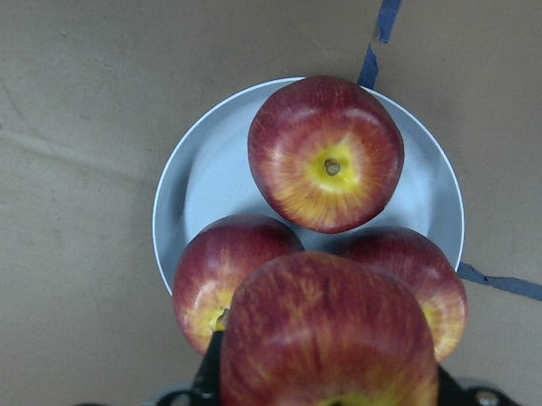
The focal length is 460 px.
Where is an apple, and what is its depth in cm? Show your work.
Location: (325, 145)
Opposite edges: (281, 88), (369, 220)
Span in the image = √((369 − 281)² + (220 − 88)²) = 159 px
True span ≈ 7.7 cm
Depth = focal length × true span / span in the image = 460 × 7.7 / 159 = 22.3 cm
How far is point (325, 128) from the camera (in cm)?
20.6
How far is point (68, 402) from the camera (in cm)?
32.9
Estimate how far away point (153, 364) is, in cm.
31.8
